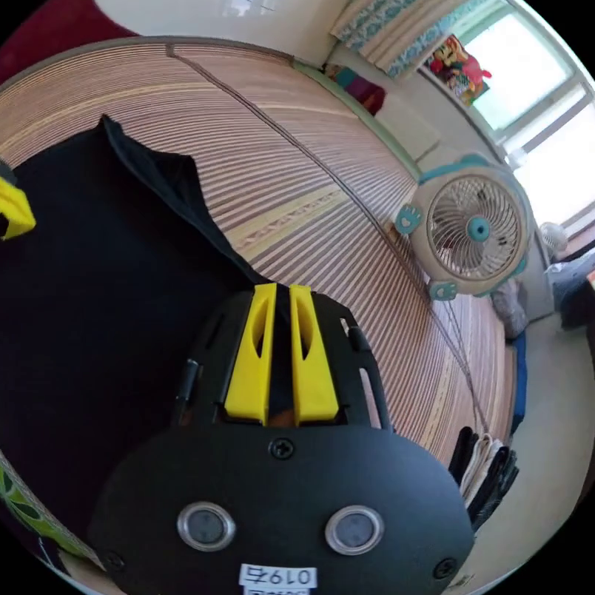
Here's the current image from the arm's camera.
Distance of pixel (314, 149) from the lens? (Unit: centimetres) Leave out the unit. 63.1
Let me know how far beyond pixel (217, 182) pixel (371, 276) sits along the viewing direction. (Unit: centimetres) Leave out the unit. 14.9
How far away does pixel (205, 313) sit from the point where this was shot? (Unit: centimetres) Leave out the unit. 28.4
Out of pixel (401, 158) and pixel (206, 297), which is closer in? pixel (206, 297)
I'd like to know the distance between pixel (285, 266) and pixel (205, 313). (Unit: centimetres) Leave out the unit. 17.9
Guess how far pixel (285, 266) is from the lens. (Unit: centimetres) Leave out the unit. 39.7
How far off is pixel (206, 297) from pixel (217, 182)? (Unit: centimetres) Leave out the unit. 26.4
